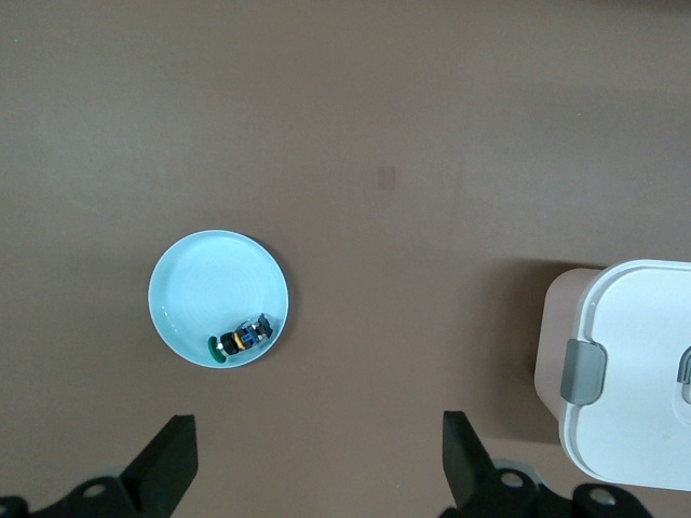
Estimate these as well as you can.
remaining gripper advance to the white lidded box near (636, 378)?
249 millimetres along the approach axis.
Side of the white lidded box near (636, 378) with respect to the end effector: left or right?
For the white lidded box near (636, 378), it's right.
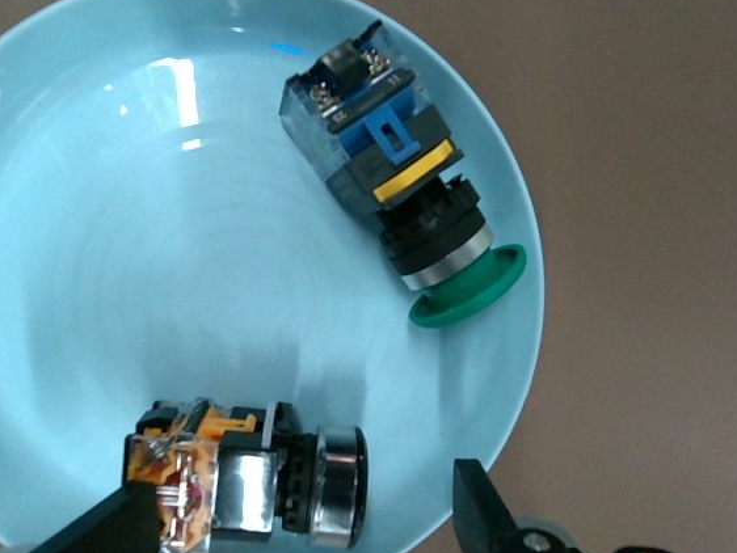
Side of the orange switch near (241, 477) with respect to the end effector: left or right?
For the orange switch near (241, 477), it's left.
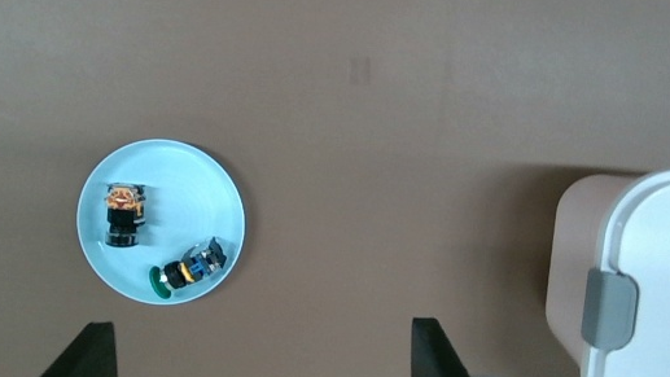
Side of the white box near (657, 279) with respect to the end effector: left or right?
For the white box near (657, 279), it's right.
